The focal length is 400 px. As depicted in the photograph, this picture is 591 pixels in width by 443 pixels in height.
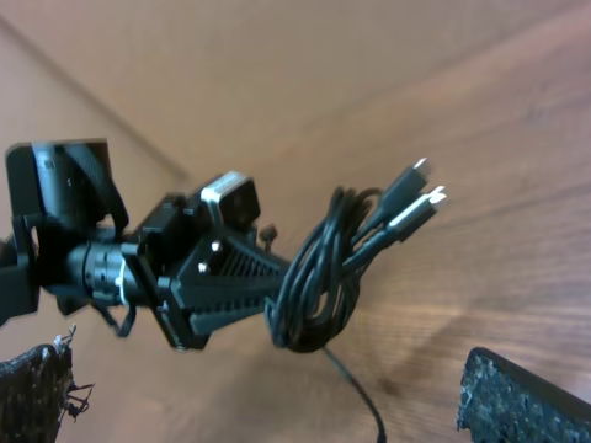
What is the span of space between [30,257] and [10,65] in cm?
89.9

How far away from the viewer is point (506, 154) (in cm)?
41.5

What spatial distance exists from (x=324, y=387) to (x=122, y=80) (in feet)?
2.591

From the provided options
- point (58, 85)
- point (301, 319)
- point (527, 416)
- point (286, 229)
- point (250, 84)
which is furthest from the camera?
point (58, 85)

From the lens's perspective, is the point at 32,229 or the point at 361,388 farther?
the point at 361,388

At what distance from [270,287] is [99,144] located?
0.161 m

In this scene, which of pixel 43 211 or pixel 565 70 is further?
pixel 565 70

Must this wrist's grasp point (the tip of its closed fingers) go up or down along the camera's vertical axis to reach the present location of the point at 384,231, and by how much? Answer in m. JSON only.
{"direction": "up", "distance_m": 0.029}

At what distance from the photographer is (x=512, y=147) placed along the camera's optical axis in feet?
1.368

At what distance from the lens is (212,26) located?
66.6 centimetres

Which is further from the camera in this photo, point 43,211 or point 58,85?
point 58,85

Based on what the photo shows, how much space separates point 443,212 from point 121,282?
0.322 m

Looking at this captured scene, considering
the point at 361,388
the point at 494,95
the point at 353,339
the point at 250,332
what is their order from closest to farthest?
the point at 361,388
the point at 353,339
the point at 494,95
the point at 250,332

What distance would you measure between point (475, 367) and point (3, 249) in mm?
301

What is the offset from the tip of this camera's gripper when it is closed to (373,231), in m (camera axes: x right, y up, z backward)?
(0.044, 0.029, -0.104)

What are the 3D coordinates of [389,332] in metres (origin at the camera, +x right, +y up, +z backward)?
(0.089, -0.106, -0.386)

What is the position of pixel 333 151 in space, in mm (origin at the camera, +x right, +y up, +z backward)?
(60, 113, -658)

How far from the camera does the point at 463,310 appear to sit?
0.350 metres

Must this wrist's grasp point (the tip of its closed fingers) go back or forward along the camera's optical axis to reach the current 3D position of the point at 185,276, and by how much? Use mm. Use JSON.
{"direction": "forward", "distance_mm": 152}

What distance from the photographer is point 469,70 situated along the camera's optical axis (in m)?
0.535

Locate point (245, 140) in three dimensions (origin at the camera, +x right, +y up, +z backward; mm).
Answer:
(-113, 181, -892)

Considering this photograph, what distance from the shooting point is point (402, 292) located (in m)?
0.404

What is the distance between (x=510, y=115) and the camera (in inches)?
17.43

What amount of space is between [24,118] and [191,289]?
92.6cm

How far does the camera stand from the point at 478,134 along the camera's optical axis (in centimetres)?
45.8

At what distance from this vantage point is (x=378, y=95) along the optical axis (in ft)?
2.167

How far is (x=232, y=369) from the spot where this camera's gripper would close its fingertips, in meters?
0.450
